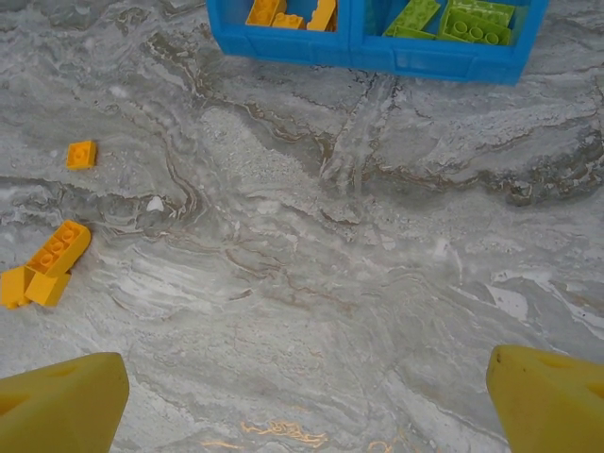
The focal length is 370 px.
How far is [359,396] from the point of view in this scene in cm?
30.8

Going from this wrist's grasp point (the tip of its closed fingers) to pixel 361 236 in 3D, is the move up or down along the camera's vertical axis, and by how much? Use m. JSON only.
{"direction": "up", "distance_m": 0.027}

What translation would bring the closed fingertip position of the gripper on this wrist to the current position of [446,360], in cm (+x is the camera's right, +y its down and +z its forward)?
(11.7, 7.4, 20.8)

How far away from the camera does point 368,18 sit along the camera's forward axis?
1.117ft

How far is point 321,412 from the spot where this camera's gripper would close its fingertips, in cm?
25.1

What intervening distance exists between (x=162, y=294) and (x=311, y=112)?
0.813 ft

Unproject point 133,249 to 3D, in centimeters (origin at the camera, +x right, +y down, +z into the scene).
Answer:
(-18.6, 2.5, 40.1)

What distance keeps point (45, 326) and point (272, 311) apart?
0.26 meters

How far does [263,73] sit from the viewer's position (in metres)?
0.43

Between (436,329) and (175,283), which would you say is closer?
(436,329)

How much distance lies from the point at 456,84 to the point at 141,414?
44.7 centimetres

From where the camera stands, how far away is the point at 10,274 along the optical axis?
0.41m

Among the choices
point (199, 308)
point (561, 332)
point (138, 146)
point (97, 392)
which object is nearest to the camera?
point (97, 392)

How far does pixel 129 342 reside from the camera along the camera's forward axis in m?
0.37

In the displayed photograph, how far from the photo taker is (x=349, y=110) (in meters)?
0.39

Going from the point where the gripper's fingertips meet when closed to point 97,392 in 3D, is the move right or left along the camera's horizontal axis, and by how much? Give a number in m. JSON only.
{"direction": "left", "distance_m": 0.047}

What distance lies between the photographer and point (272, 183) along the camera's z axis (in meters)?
0.39

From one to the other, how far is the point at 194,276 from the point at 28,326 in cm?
20.4

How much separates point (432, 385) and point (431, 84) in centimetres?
28.7

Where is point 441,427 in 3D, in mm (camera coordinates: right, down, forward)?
(109, 158, 289)

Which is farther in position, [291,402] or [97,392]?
[291,402]

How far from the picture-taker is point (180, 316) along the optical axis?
36.6 cm

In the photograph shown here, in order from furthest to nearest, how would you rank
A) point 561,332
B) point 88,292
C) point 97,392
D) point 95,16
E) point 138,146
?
point 95,16, point 138,146, point 88,292, point 561,332, point 97,392

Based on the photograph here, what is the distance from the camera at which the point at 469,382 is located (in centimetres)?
29.3

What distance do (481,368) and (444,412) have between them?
1.83 inches

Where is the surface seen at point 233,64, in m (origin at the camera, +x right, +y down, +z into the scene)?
(-0.084, -0.196, 0.444)
